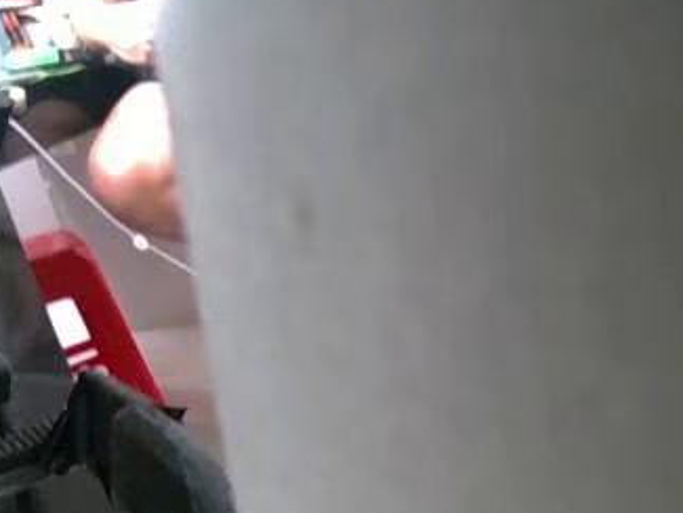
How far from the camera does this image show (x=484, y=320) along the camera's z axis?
0.154 ft

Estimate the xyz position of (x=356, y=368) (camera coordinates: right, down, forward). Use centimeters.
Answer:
(0.1, 0.7, 5.1)

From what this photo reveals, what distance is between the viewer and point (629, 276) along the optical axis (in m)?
0.044

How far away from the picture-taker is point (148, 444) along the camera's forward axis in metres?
0.168

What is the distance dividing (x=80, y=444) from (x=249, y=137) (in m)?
0.151

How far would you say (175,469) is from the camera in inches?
6.40

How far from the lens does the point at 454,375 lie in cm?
4.9

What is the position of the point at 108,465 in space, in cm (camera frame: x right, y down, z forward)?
(-4.7, 4.3, 17.8)

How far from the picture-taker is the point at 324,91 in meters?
0.047

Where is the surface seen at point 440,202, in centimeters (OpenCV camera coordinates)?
(0.5, -0.3, 4.6)

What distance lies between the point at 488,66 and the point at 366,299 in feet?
0.048

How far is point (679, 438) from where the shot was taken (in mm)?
46

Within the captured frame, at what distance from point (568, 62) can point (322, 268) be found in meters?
0.018

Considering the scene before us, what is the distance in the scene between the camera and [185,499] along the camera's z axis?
0.160 m

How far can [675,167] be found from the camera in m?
0.042
